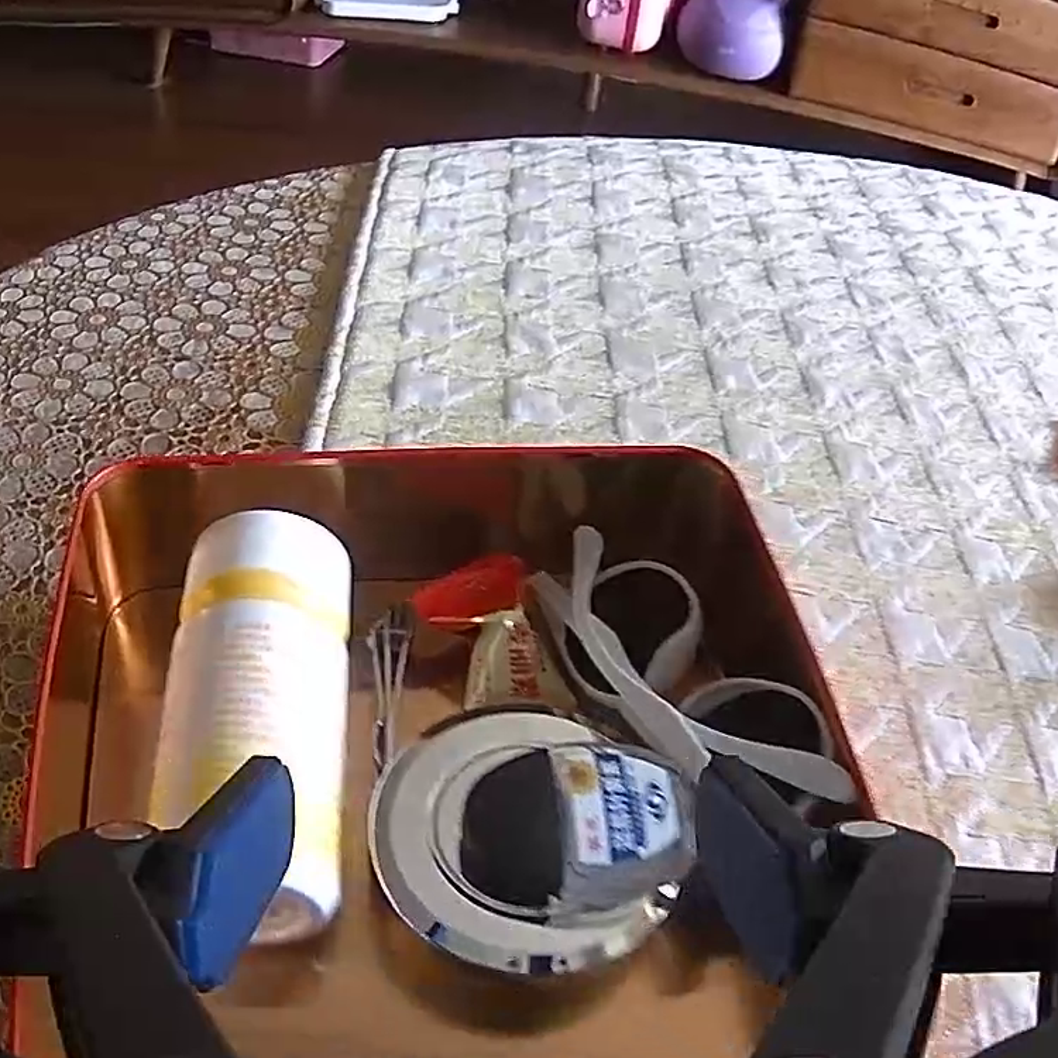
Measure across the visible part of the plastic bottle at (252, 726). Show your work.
Physical size ≈ 4.4 cm
Edges: (161, 723), (343, 729)
Apparent size = √((343 − 161)² + (729 − 723)²) = 182 px
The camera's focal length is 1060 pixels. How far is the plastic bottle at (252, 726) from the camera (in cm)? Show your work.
Distance = focal length × physical size / apparent size = 1060 × 4.4 / 182 = 25.6 cm
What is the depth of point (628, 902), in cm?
22.6
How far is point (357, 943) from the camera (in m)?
0.242
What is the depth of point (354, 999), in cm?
23.5
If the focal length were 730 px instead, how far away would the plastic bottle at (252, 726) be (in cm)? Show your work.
Distance = focal length × physical size / apparent size = 730 × 4.4 / 182 = 17.6 cm
